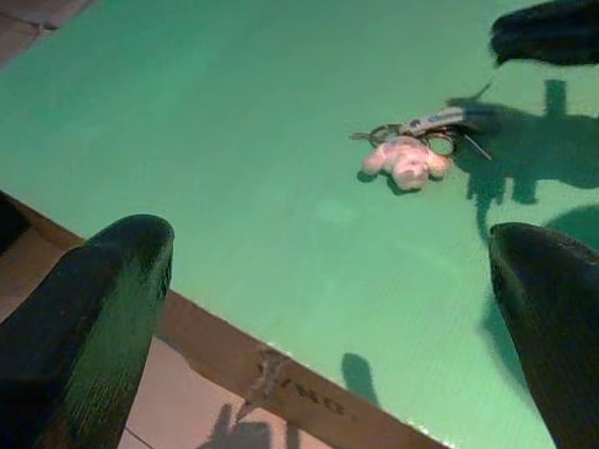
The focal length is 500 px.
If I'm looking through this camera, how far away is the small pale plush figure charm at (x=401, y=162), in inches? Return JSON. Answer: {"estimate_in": 12.5}
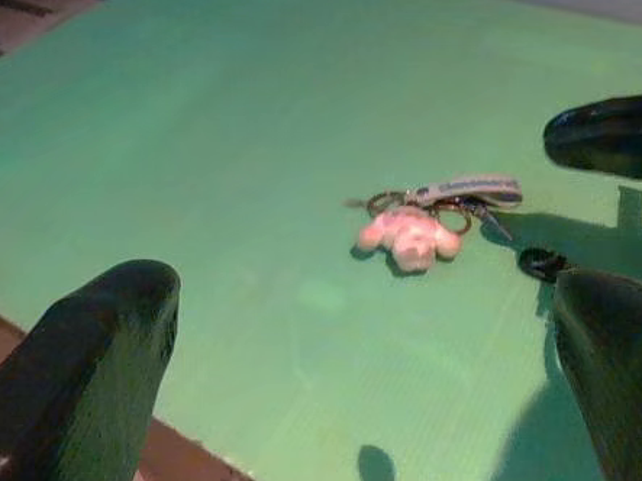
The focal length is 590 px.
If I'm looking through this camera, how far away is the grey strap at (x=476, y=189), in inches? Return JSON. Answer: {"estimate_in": 13.3}
